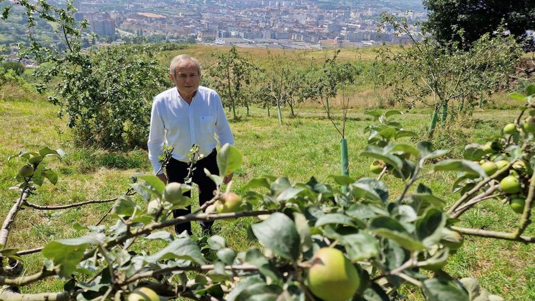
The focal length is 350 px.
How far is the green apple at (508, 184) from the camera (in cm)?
77.9
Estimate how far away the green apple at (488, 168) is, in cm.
88.3
